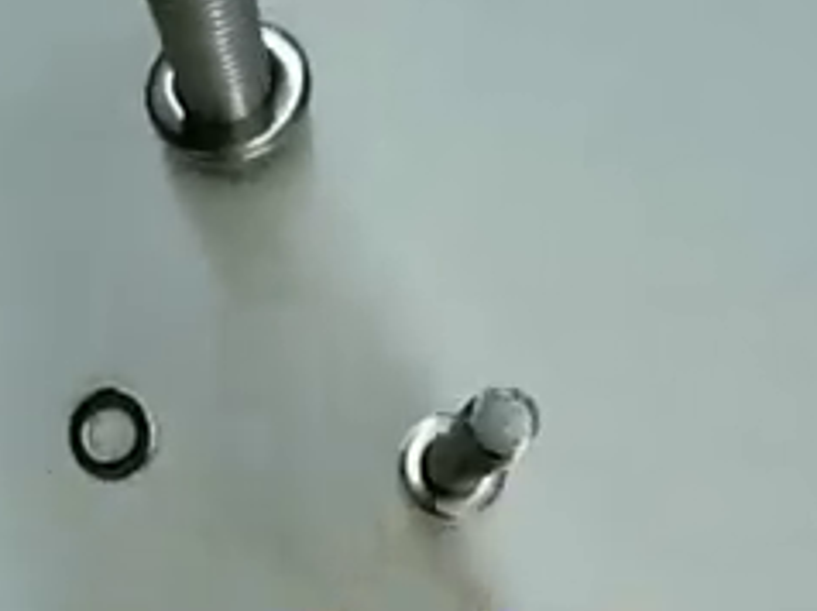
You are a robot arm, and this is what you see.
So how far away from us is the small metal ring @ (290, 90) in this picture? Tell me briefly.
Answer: Somewhere near 15.2 centimetres.
